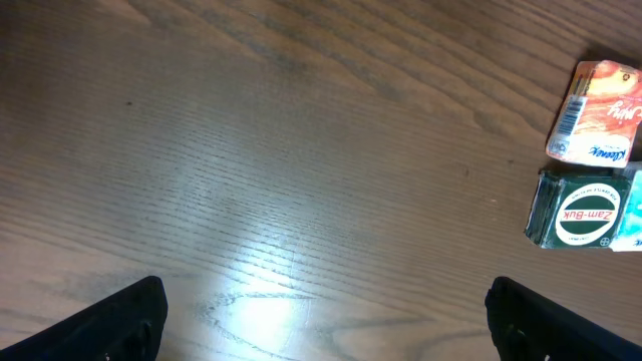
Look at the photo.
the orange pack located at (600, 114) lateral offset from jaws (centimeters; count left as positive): -20.2
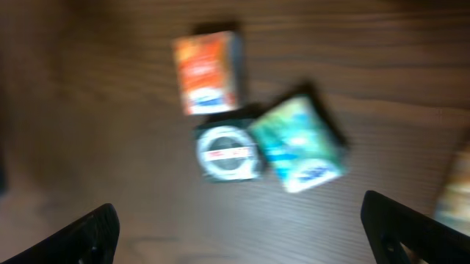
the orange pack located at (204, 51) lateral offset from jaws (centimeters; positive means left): 2.6
